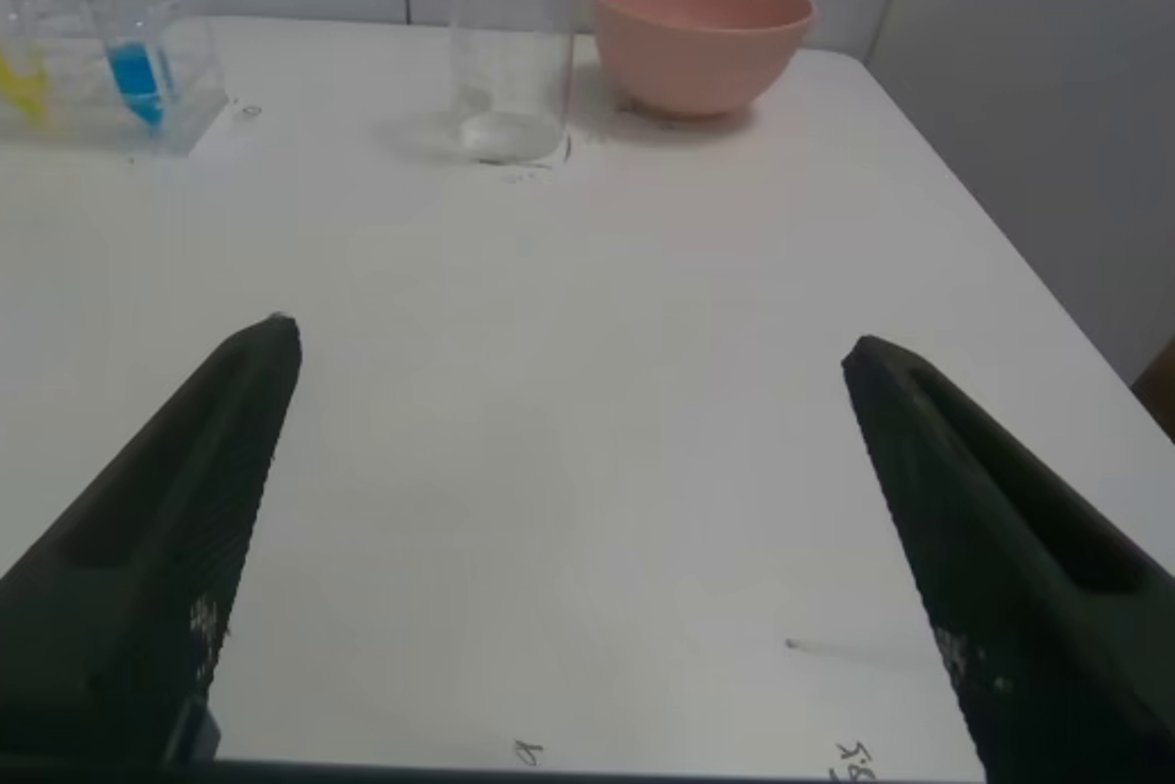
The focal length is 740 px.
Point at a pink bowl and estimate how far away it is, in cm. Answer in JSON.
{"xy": [694, 69], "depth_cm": 45.7}
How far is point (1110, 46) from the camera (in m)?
0.620
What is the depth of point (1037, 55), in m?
0.629
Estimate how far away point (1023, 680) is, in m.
0.079
